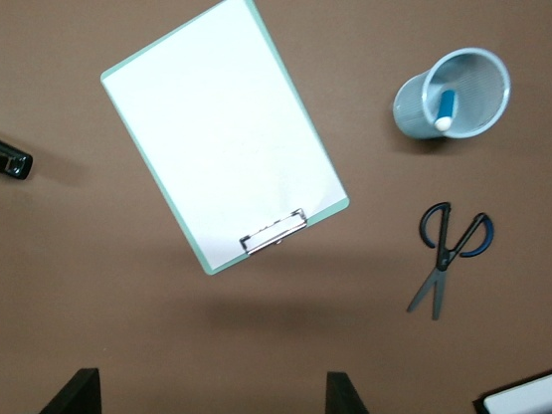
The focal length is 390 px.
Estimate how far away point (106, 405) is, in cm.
59.4
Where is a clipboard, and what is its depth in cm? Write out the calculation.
Position in the image: (207, 102)
Edge pixels: (172, 31), (280, 241)
Apparent span = sqrt((280 - 172)**2 + (241 - 31)**2) = 236 px
Physical span ~ 30.9 cm
Distance from the camera = focal length * physical span / apparent span = 390 * 30.9 / 236 = 51.1 cm
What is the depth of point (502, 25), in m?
0.47
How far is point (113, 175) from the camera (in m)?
0.53
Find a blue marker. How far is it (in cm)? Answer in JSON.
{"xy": [444, 118], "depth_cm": 38.7}
